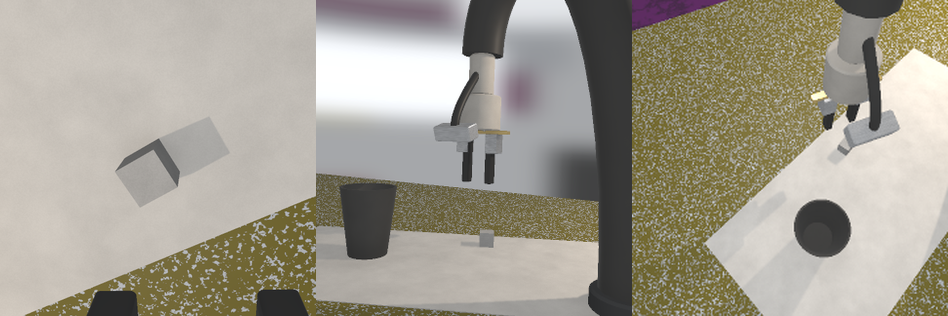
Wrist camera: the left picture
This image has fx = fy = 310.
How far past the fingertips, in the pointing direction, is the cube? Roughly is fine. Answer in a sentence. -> I'd say 3 inches.
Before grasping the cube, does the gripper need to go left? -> Yes.
